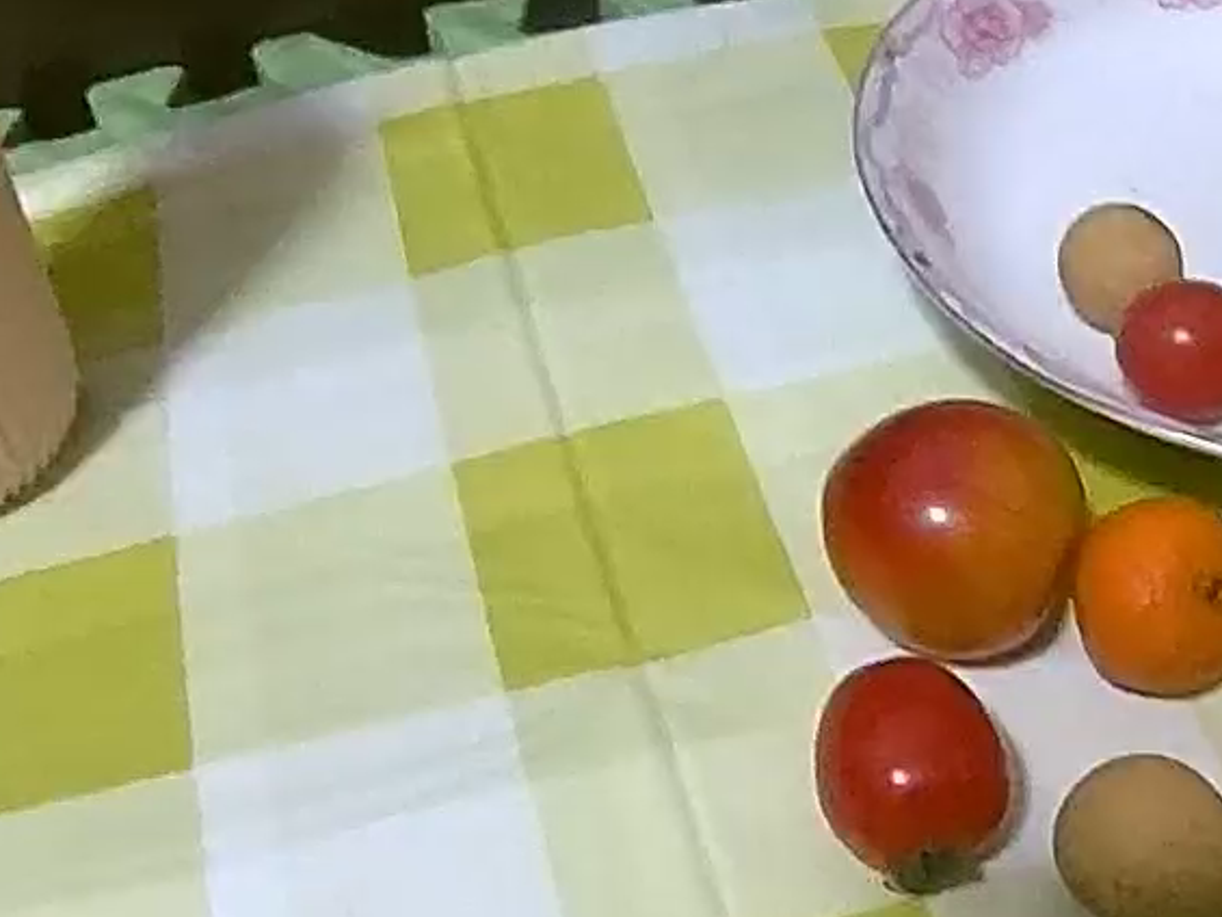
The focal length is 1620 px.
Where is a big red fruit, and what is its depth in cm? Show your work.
Position in the image: (948, 504)
Edge pixels: (822, 493), (1071, 559)
Size in pixels = sqrt((1071 - 822)**2 + (559 - 493)**2) = 258 px
Actual size ~ 4.2 cm
Depth = focal length * actual size / size in pixels = 1620 * 4.2 / 258 = 26.4 cm
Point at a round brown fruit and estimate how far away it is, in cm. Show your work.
Position in the image: (1151, 846)
Edge pixels: (1099, 916), (1205, 782)
Size in pixels = sqrt((1205 - 1099)**2 + (916 - 782)**2) = 171 px
Actual size ~ 2.6 cm
Depth = focal length * actual size / size in pixels = 1620 * 2.6 / 171 = 24.6 cm
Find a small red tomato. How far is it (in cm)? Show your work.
Position in the image: (911, 777)
Edge pixels: (833, 692), (989, 848)
Size in pixels = sqrt((989 - 833)**2 + (848 - 692)**2) = 221 px
Actual size ~ 3.4 cm
Depth = focal length * actual size / size in pixels = 1620 * 3.4 / 221 = 24.9 cm
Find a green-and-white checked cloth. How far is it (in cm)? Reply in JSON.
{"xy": [418, 630], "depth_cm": 28.6}
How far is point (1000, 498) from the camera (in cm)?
25.7
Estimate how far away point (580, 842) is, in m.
0.261
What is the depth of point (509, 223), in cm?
34.9
